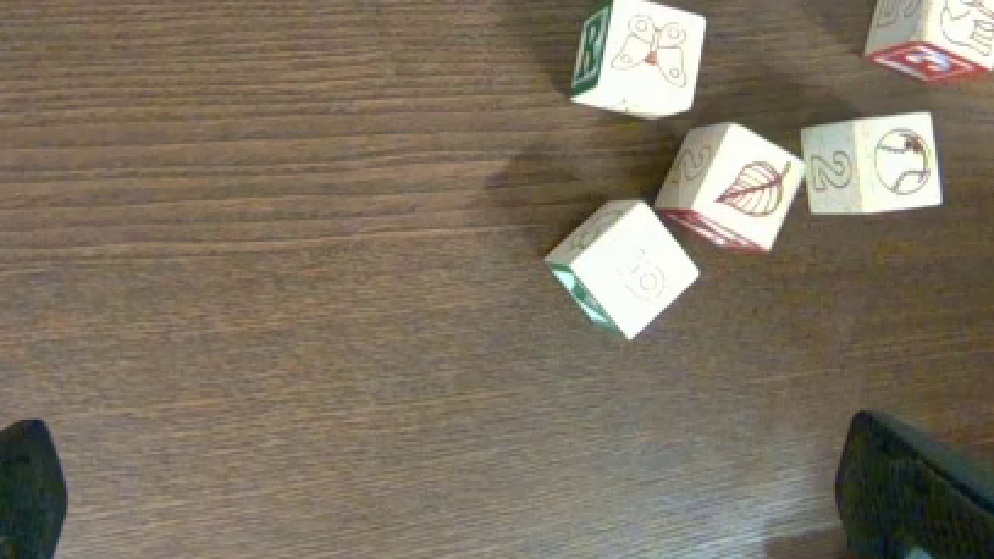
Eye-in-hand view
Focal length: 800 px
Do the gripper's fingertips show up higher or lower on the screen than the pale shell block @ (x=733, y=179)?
Lower.
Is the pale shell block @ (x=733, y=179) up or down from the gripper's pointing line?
Down.
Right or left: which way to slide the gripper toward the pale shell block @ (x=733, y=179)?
Right.
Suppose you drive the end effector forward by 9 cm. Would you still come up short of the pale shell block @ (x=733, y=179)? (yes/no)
Yes.
